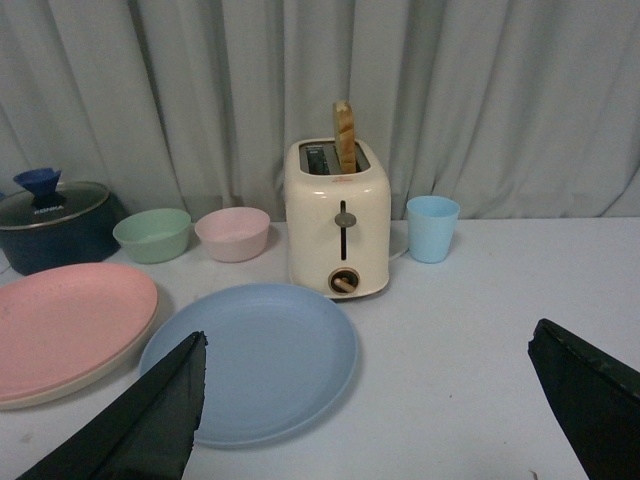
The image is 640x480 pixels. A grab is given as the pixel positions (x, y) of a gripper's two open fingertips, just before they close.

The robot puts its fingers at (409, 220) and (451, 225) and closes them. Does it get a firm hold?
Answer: No

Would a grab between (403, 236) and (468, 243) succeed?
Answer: No

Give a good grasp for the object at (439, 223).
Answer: [[399, 219], [461, 227]]

